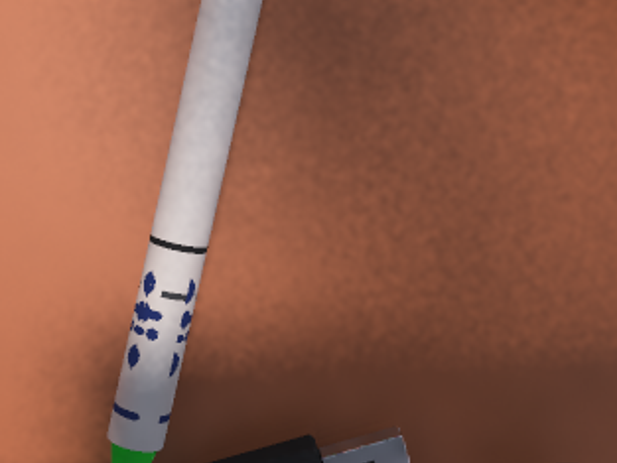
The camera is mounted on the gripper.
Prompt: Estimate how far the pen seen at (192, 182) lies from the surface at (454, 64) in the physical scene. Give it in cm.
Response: 4.1 cm.

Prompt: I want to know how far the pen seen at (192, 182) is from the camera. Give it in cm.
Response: 15.6 cm.

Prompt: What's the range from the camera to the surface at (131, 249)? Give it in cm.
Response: 16.5 cm.

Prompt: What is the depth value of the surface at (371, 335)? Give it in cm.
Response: 17.0 cm.

